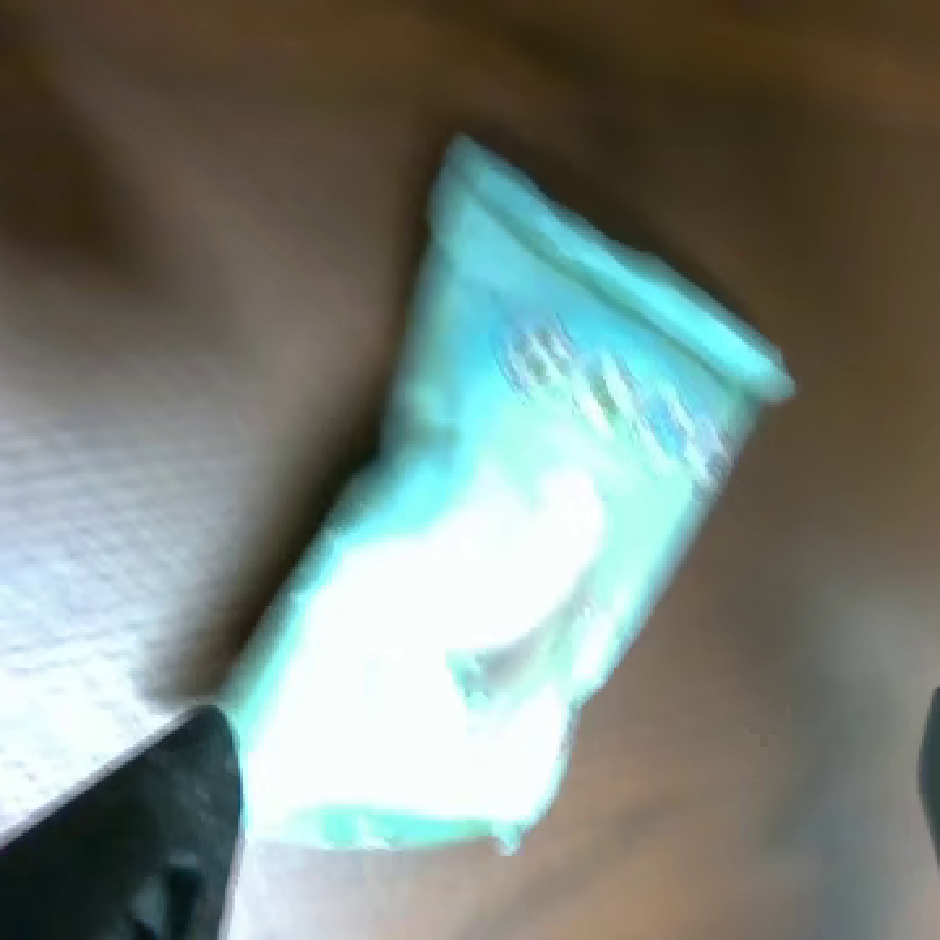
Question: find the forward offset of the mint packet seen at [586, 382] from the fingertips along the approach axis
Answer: 8.6 centimeters

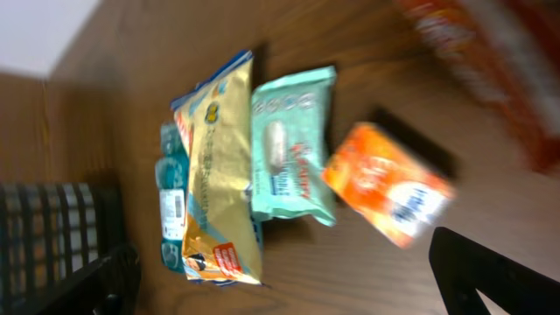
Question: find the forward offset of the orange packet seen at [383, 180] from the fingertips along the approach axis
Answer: 8.6 centimeters

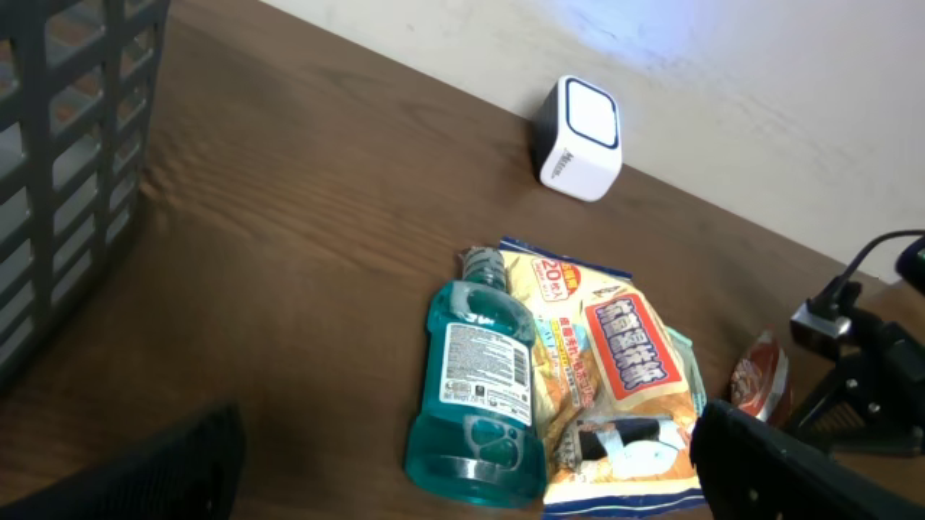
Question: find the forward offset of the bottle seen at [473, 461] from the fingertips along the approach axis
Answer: 9.4 centimeters

